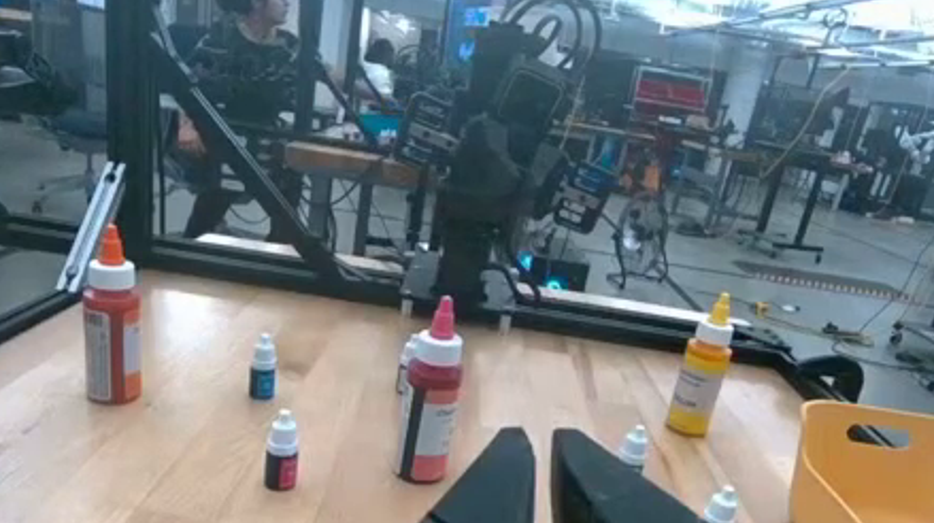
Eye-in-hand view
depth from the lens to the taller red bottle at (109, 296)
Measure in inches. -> Close to 17.8 inches.
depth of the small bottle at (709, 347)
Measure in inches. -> Close to 21.9 inches.
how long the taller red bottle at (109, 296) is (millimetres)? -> It's 119 millimetres long.
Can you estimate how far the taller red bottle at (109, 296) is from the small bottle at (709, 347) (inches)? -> Straight line: 17.5 inches.
